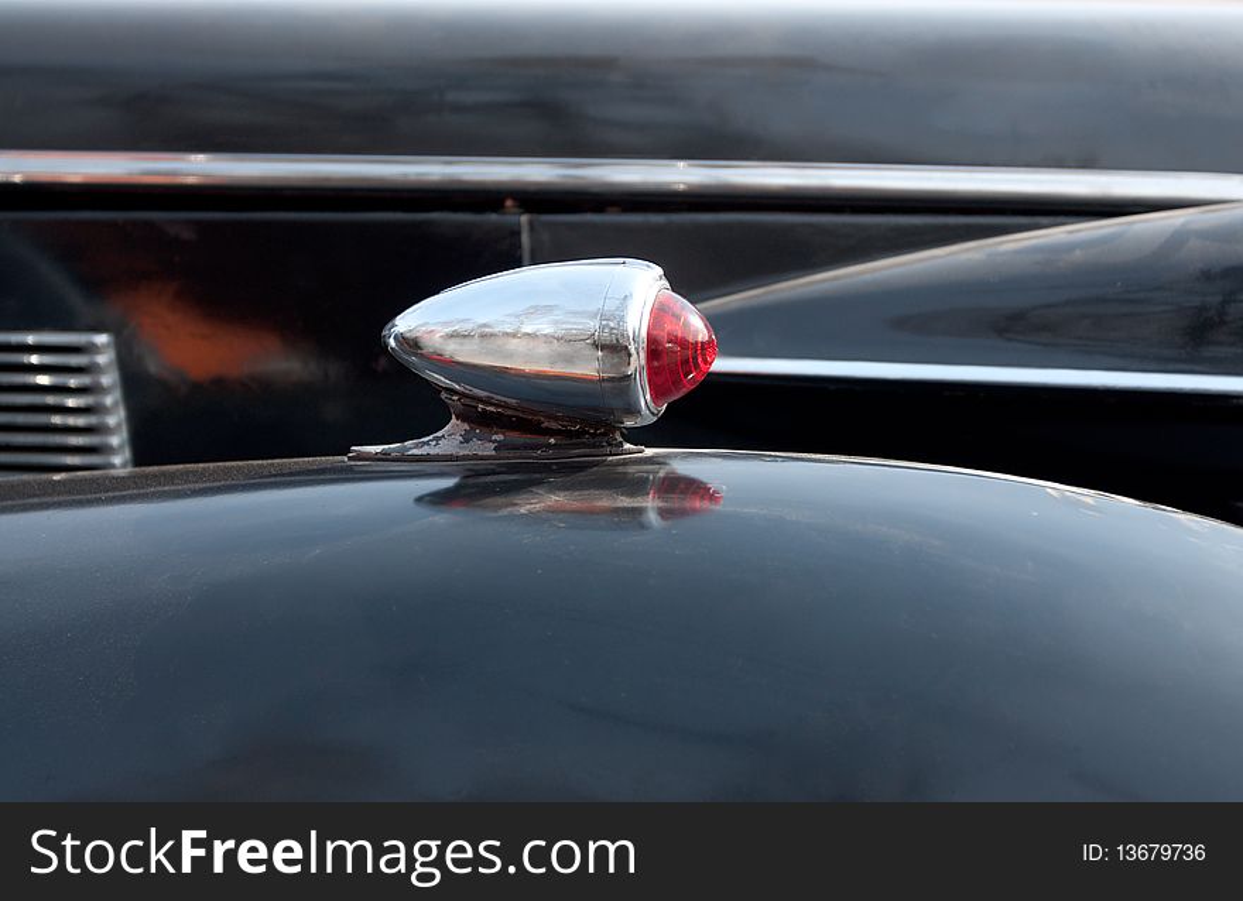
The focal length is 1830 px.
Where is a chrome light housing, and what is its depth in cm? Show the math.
Position in the image: (550, 357)
Edge pixels: (355, 448), (711, 329)
Size in the image = √((711 − 355)² + (448 − 329)²) = 375 px
Real size ≈ 16.6 cm
Depth = focal length × real size / size in the image = 1830 × 16.6 / 375 = 81.0 cm
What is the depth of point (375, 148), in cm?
113.5
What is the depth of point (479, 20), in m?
1.173
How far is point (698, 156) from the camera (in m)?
1.135
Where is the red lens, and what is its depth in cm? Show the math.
Position in the image: (677, 348)
Edge pixels: (673, 400), (680, 297)
Size in the image = √((680 − 673)² + (400 − 297)²) = 103 px
Real size ≈ 4.6 cm
Depth = focal length × real size / size in the image = 1830 × 4.6 / 103 = 81.7 cm
